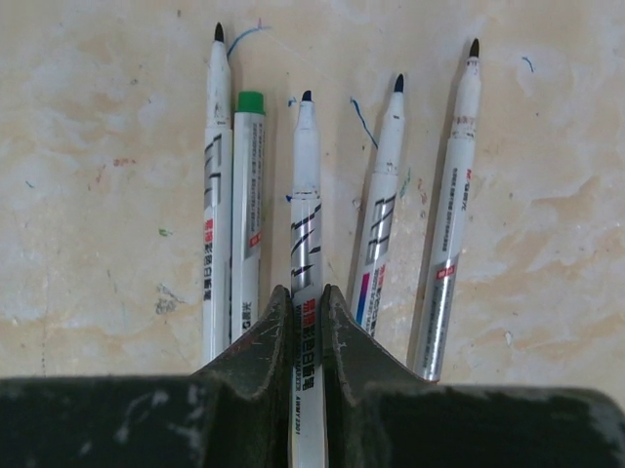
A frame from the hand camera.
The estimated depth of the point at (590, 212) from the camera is 17 cm.
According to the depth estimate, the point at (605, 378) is 18 cm from the camera.
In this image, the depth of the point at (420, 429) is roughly 3 cm.
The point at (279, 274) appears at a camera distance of 16 cm.
